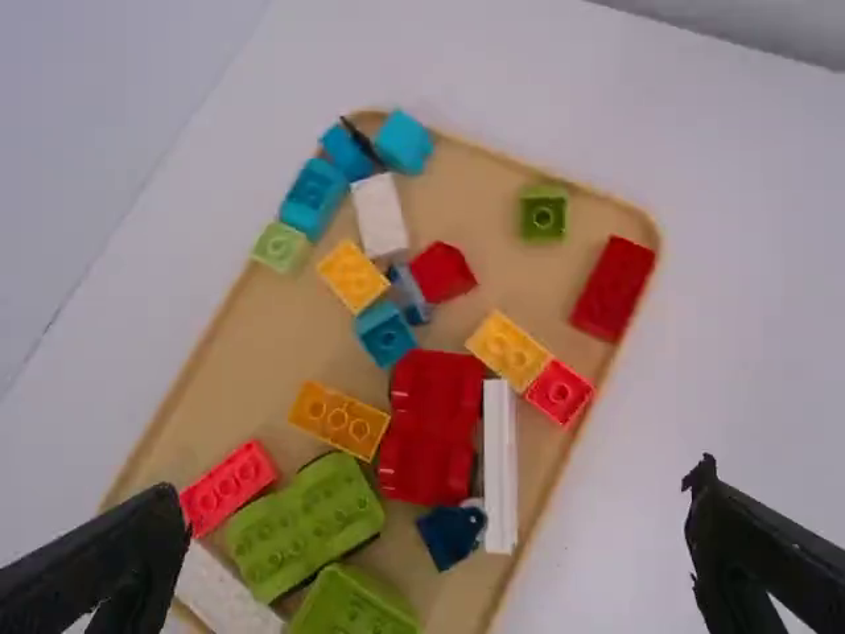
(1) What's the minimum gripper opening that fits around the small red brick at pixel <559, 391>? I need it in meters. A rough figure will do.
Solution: 0.03
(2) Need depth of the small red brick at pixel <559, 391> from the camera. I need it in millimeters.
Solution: 321
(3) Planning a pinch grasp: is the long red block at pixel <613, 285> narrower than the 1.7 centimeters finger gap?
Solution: no
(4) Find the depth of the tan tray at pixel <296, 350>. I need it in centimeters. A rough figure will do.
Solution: 37
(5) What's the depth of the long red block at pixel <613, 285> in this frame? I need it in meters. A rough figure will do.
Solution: 0.33
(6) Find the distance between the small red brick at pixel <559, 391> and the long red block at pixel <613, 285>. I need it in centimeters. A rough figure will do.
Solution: 8
